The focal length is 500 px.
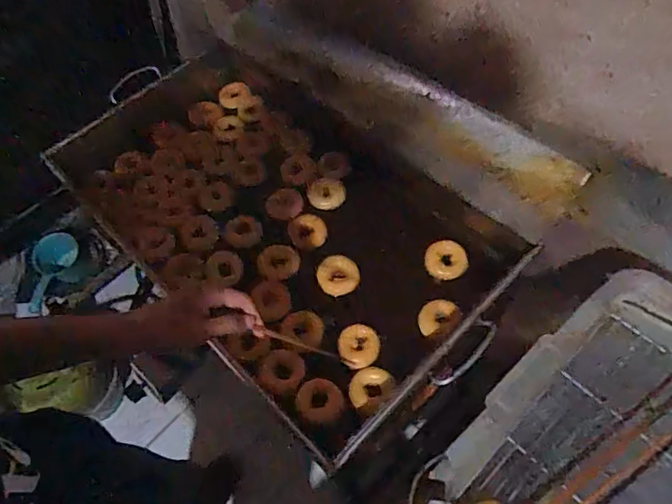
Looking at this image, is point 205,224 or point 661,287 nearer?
point 661,287

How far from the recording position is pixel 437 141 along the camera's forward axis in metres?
0.907

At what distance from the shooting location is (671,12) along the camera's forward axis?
591 millimetres

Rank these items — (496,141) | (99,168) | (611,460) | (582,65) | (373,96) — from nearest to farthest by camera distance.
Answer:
(611,460) < (582,65) < (496,141) < (373,96) < (99,168)

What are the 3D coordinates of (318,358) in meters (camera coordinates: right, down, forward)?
(-0.028, 0.175, 0.826)

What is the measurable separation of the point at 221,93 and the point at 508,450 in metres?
0.895

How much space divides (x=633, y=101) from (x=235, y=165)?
705mm

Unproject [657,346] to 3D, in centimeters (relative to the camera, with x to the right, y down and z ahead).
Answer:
(49.1, 14.4, 76.8)

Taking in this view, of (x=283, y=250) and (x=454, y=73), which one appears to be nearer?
(x=454, y=73)

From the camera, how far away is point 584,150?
2.526 feet

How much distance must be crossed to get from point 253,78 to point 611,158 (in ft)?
2.335

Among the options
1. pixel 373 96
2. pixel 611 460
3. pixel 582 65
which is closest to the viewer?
pixel 611 460

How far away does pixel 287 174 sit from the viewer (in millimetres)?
1004

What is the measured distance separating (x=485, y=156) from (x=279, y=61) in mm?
460

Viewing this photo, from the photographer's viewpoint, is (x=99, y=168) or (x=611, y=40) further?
(x=99, y=168)

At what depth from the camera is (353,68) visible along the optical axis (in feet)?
3.122

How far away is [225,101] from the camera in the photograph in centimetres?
111.0

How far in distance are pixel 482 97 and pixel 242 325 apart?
57.2 centimetres

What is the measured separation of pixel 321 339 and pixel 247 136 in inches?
19.14

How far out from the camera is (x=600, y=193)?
0.788 metres

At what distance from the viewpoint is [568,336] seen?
2.320 ft

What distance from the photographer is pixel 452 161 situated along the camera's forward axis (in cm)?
90.0

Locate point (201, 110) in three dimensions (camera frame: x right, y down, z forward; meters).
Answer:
(-0.302, -0.318, 1.129)
